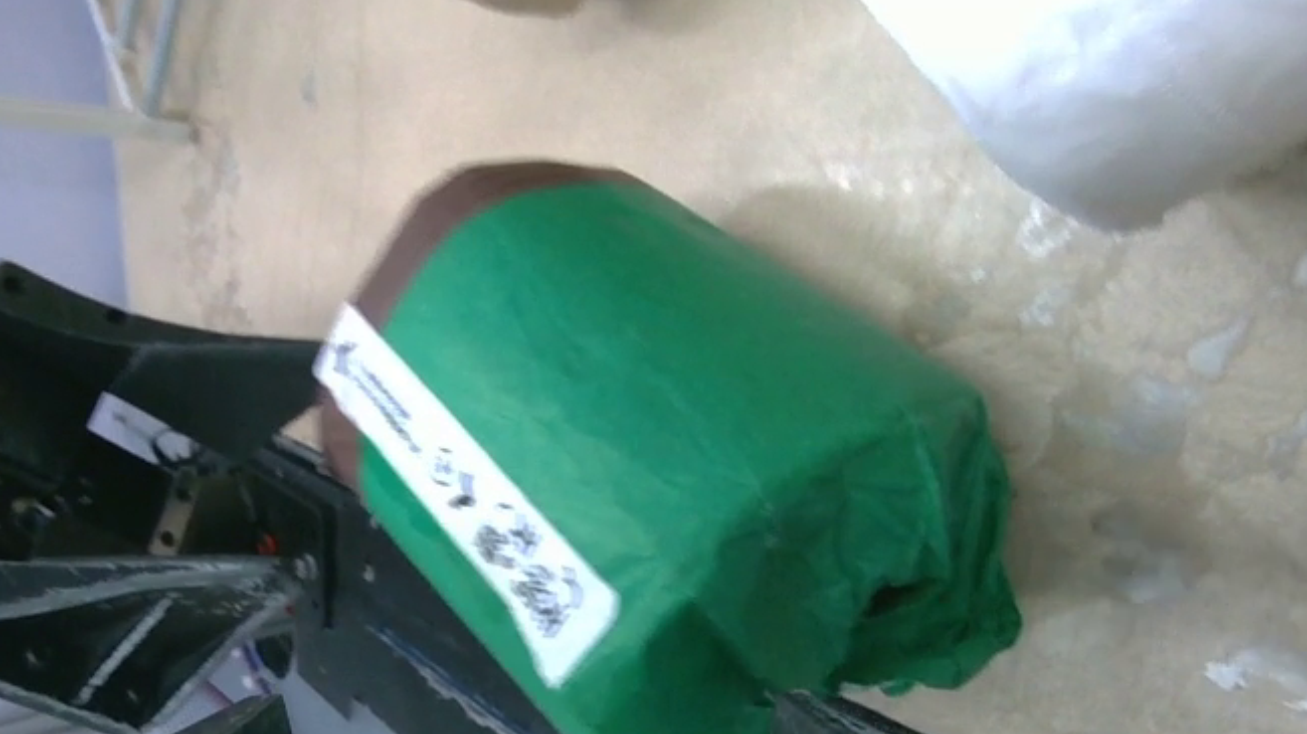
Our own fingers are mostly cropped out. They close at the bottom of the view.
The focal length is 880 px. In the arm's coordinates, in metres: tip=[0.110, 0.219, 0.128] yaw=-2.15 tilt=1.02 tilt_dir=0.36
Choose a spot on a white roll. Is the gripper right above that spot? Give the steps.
White roll: at (1133, 97)
Going straight down, the gripper lands at: (560, 687)
Offset right in the image ≈ 0.068 m
Offset up in the image ≈ 0.088 m
Image right, in the arm's axes = (cos(yaw), sin(yaw)) = (cos(-2.15), sin(-2.15)) = (-0.547, -0.837)
Image up, in the arm's axes = (-sin(yaw), cos(yaw)) = (0.837, -0.547)
Move = offset right · image right + offset up · image up = 0.068 · (-0.547, -0.837) + 0.088 · (0.837, -0.547) = (0.036, -0.105) m
Target = tip + move = (0.110, 0.219) + (0.036, -0.105) = (0.146, 0.114) m
Distance to move = √(0.036² + (-0.105)²) = 0.111 m
Lined up (within 0.02 m)? 0.111 ≥ 0.02, so no
